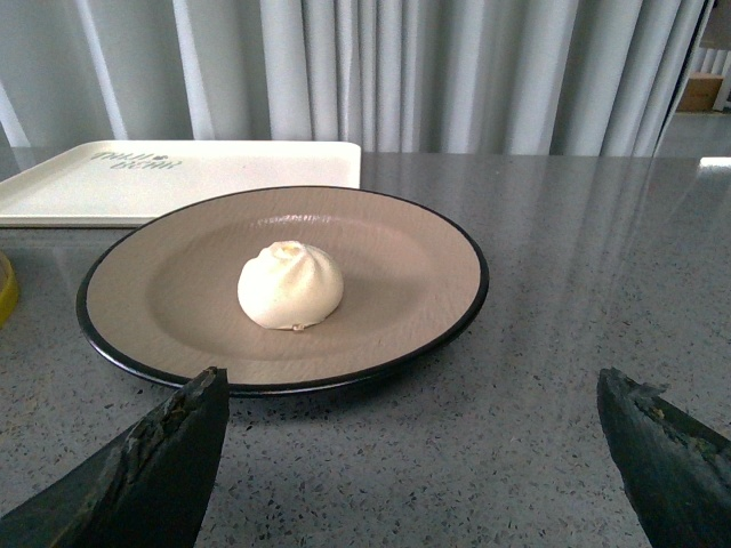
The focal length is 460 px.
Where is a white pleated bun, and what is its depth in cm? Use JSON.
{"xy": [291, 287], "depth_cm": 23.6}
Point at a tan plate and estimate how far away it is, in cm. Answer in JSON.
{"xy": [411, 252], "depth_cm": 30.1}
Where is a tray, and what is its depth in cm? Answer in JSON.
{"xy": [138, 184], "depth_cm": 52.4}
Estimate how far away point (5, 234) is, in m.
0.410
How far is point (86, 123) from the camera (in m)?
0.687
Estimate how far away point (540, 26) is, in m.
0.578
